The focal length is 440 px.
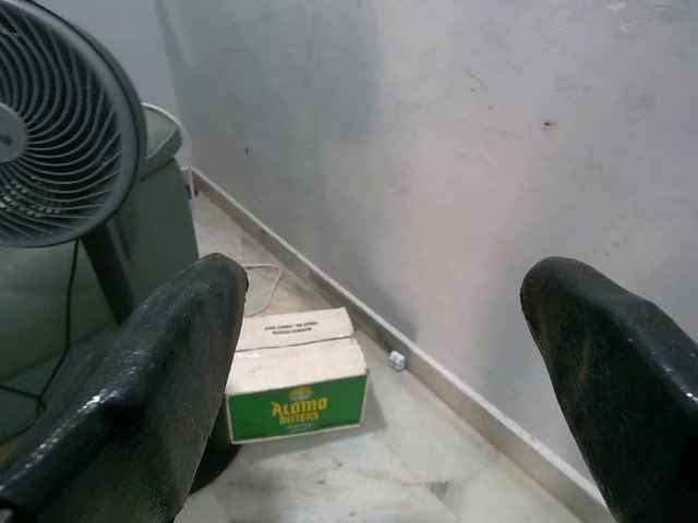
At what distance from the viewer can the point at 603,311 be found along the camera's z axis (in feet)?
0.24

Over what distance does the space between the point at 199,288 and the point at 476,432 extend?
980mm

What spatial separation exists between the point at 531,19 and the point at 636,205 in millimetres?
268

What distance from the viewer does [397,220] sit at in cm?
90.5

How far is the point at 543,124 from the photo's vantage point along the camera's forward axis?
1.961 feet

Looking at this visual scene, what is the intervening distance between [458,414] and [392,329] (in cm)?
23.8

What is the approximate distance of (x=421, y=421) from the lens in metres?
0.96

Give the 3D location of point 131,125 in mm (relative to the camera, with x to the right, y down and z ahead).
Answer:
(-232, -139, 469)

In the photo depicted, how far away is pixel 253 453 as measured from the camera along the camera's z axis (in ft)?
2.99

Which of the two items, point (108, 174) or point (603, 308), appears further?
point (108, 174)

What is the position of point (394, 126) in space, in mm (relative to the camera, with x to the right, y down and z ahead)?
(83, -239, 819)

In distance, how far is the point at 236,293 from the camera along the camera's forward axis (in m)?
0.09

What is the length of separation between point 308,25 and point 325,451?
2.863 ft

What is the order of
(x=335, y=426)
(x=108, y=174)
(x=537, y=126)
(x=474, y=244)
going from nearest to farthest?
(x=108, y=174)
(x=537, y=126)
(x=474, y=244)
(x=335, y=426)

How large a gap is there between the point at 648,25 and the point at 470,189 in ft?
1.05

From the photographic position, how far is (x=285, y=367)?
2.832 feet

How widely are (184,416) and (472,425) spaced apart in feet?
3.22

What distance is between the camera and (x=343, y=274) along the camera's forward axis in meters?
1.16

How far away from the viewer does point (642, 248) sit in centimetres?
56.1

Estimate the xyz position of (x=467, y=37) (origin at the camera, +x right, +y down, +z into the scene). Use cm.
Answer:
(17.0, -31.5, 63.5)

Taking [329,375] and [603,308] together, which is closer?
[603,308]

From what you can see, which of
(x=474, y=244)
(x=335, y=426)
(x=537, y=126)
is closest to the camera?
(x=537, y=126)
